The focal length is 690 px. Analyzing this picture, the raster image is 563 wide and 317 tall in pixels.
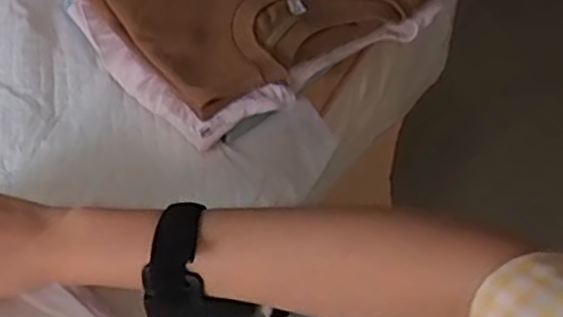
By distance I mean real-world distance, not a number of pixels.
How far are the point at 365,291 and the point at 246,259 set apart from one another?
63 millimetres

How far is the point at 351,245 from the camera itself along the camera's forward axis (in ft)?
1.16

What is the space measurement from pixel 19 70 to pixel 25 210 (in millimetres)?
193

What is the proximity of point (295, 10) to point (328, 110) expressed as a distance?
0.375 ft

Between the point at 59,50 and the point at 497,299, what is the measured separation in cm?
43.3

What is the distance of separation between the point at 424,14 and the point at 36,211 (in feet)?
1.42

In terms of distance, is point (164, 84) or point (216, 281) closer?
point (216, 281)

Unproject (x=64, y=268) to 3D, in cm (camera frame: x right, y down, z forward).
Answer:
(-13.1, 6.7, 40.4)

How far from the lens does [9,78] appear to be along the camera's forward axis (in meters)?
0.56

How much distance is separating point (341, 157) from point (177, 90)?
0.958 ft

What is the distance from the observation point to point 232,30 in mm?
584

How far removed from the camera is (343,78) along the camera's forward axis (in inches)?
27.41

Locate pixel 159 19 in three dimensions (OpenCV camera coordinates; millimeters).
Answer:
(-104, -119, 575)

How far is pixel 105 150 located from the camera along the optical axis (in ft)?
1.78

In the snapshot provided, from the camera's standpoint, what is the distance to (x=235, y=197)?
573 millimetres

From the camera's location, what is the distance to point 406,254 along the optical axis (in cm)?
34.6

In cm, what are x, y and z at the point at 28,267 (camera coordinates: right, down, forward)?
(-15.3, 6.6, 40.1)

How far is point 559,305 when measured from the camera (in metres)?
0.30

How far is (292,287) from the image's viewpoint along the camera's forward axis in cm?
37.5
